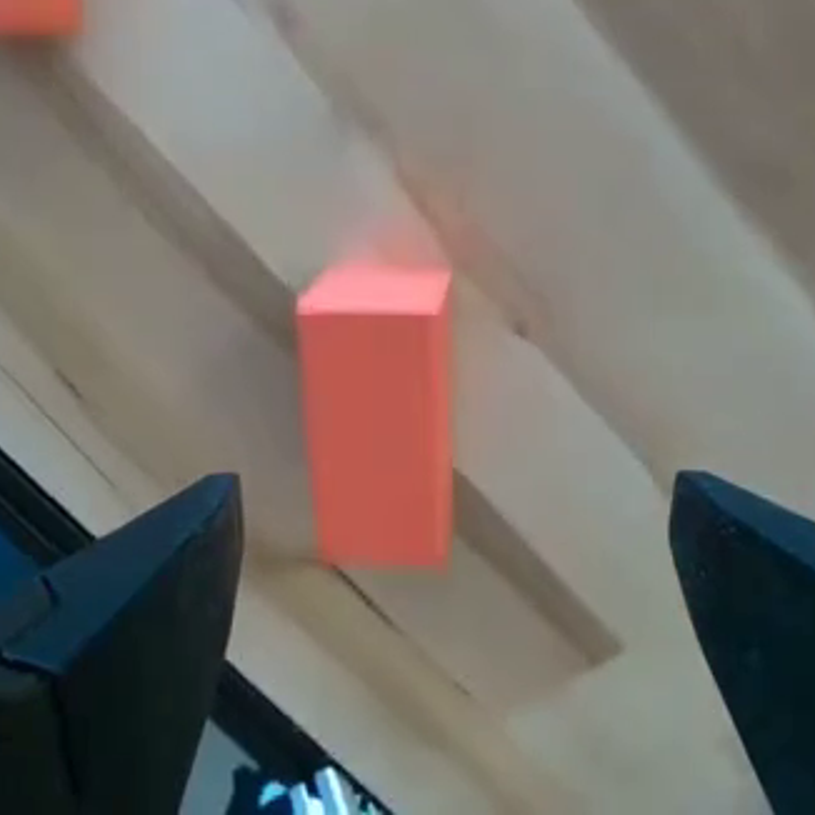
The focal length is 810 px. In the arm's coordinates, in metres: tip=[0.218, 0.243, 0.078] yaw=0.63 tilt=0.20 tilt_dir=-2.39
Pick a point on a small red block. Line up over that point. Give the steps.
Small red block: pixel (373, 416)
Going straight down, the gripper lands at: (509, 312)
Offset right in the image ≈ -0.025 m
Offset up in the image ≈ -0.014 m
Image right, in the arm's axes = (cos(yaw), sin(yaw)) = (cos(0.63), sin(0.63)) = (0.808, 0.589)
Image up, in the arm's axes = (-sin(yaw), cos(yaw)) = (-0.589, 0.808)
Move = offset right · image right + offset up · image up = -0.025 · (0.808, 0.589) + (-0.014) · (-0.589, 0.808) = (-0.012, -0.026) m
Goal = tip + move = (0.218, 0.243) + (-0.012, -0.026) = (0.206, 0.217) m
Distance to move = √((-0.012)² + (-0.026)²) = 0.029 m
Lined up before the move (within 0.02 m)? 0.029 ≥ 0.02, so no
